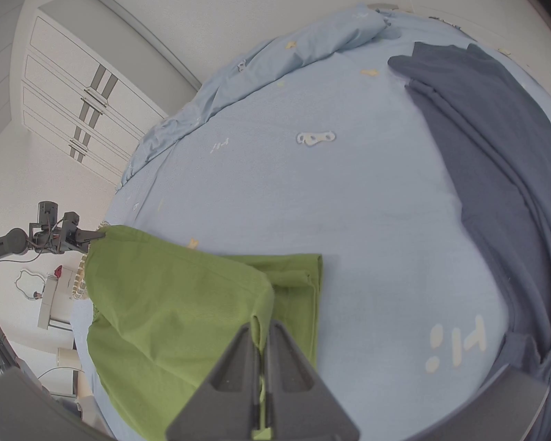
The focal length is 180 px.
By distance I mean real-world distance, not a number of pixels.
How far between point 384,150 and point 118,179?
2.573 m

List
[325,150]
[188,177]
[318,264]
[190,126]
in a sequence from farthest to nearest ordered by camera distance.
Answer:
[190,126], [188,177], [325,150], [318,264]

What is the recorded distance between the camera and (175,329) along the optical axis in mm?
136

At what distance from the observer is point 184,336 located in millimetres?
132

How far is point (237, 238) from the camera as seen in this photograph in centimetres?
21.0

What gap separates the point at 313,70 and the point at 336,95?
0.179 m

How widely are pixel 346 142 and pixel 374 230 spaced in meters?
0.116

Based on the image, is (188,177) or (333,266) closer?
(333,266)

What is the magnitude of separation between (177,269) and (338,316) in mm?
178

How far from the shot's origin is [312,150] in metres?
0.220

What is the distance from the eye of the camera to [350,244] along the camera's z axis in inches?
5.78

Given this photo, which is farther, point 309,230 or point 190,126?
point 190,126

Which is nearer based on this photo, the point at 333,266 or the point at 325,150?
the point at 333,266

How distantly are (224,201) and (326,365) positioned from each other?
0.763 feet

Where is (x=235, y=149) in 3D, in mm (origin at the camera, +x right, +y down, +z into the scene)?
(-72, -134, 317)

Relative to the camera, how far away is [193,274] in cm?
17.1

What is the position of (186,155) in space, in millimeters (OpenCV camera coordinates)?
(-248, -186, 452)

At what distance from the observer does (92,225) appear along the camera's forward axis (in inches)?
81.32

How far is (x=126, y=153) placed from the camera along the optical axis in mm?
1327

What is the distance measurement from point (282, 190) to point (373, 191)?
9.9 centimetres

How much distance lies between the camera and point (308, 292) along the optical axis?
0.120m

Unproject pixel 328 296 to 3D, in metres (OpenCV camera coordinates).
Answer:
(0.044, 0.060, 0.134)

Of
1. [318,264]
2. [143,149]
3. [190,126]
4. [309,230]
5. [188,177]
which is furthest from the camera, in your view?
[143,149]
